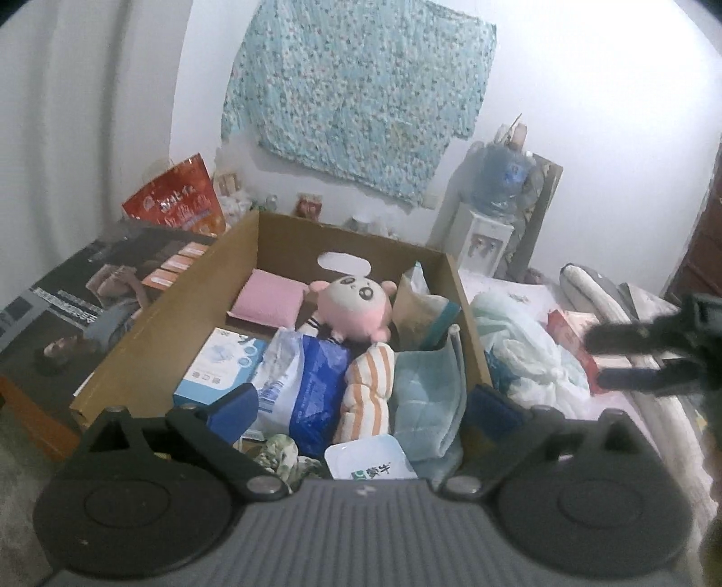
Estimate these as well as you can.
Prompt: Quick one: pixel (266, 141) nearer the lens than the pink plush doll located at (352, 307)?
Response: no

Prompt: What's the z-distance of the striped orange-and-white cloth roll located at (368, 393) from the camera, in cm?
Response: 31.4 cm

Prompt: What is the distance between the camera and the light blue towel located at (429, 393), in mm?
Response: 296 mm

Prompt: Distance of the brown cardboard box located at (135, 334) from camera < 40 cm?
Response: yes

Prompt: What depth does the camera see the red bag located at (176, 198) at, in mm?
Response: 1238 mm

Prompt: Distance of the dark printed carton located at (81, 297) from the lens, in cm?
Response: 44.0 cm

